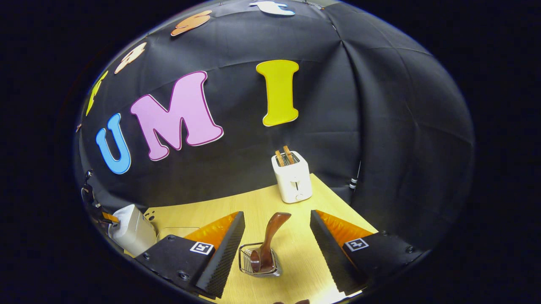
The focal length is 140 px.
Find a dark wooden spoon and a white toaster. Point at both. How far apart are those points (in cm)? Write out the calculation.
Dark wooden spoon: at (273, 225), depth ~ 21.4 cm
White toaster: at (292, 174), depth ~ 44.4 cm
Difference across the image ~ 9.6 cm
Depth difference = 44.4 - 21.4 = 23.0 cm
Straight-line distance = sqrt(difference across the image**2 + depth difference**2) = sqrt(9.6**2 + 23.0**2) = 24.9 cm
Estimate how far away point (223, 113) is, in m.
0.446
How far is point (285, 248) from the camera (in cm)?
29.0
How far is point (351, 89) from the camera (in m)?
0.478
